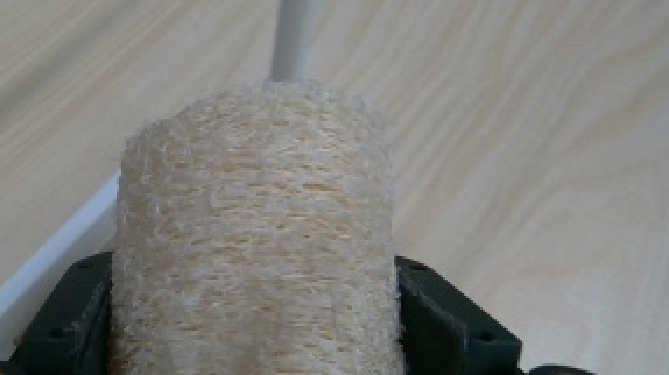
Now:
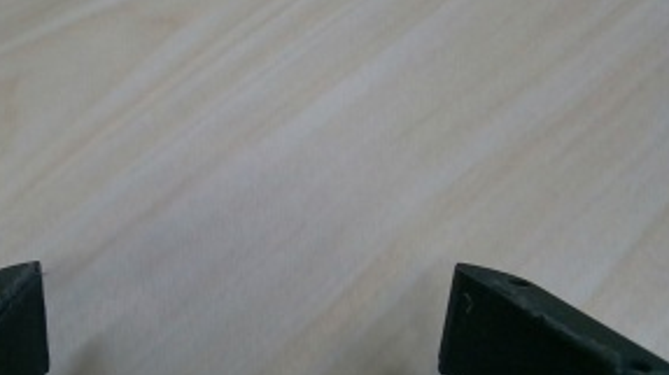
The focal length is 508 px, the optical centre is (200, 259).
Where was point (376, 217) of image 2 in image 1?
out of view
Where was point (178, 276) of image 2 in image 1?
out of view
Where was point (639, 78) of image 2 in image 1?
out of view
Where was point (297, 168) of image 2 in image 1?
out of view
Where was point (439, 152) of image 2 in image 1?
out of view
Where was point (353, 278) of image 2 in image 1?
out of view
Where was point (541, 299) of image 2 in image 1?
on the gripper
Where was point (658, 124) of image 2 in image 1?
out of view
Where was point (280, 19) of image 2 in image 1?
out of view
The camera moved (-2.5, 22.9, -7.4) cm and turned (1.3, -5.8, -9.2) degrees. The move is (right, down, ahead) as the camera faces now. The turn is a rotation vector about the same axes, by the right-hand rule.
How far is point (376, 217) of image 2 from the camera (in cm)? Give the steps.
Match in image 1: out of view, so can't triangulate
Depth ~ 12.6 cm
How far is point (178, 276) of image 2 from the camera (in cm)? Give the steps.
Match in image 1: out of view, so can't triangulate
Depth ~ 12.1 cm
